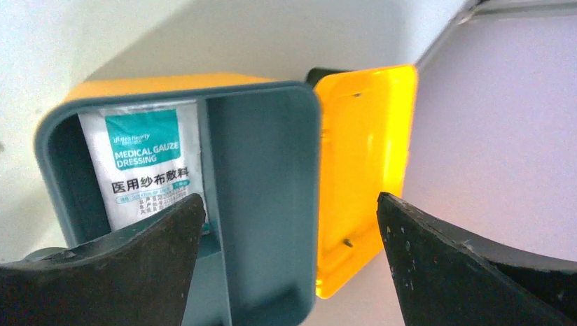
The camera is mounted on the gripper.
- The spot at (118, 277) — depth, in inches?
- Along the camera's viewing axis, the spot at (118, 277) is 3.0 in out.
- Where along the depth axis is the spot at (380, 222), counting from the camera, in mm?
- The z-distance from the camera to the spot at (380, 222) is 144 mm.
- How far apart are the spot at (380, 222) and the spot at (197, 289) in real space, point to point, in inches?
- The vector from the spot at (380, 222) to the spot at (197, 289) has a length of 5.5 in.
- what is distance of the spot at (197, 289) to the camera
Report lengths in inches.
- The spot at (197, 289) appears at a camera distance of 8.2 in.
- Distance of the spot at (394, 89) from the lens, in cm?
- The spot at (394, 89) lies at roughly 31.7 cm from the camera.
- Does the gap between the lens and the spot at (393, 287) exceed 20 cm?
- Yes
